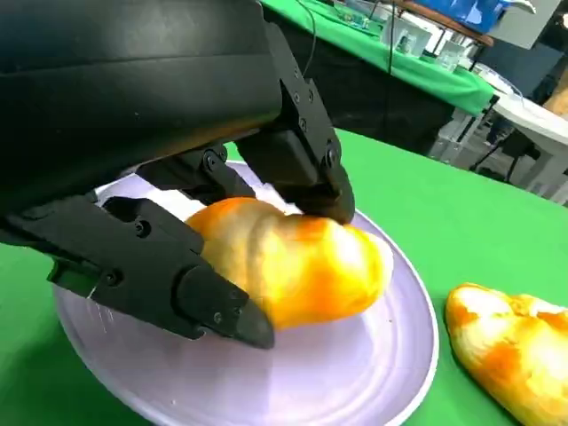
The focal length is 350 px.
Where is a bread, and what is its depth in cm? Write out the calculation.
Position in the image: (311, 270)
Endpoints: (270, 317), (297, 215)
Span in the image = √((297 − 270)² + (317 − 215)²) = 106 px
Physical span ≈ 4.3 cm
Distance from the camera = focal length × physical span / span in the image = 350 × 4.3 / 106 = 14.2 cm
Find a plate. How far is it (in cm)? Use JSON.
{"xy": [361, 368], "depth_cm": 17.5}
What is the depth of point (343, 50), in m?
0.761
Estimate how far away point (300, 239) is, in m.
0.138
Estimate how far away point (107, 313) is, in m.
0.150
